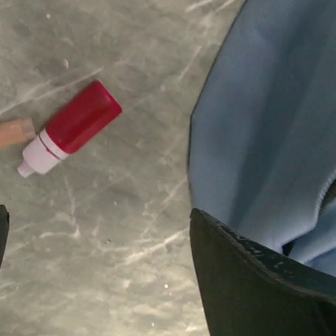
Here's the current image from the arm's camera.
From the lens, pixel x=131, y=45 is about 0.17 m away.
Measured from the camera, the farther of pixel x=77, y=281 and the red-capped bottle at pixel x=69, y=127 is pixel x=77, y=281.
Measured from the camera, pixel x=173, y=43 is 0.18 m away.
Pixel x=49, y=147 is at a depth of 0.16 m.
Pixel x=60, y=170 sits 0.19 m from the camera.
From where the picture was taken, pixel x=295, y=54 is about 0.16 m away.
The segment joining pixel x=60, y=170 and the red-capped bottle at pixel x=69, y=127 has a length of 0.04 m.
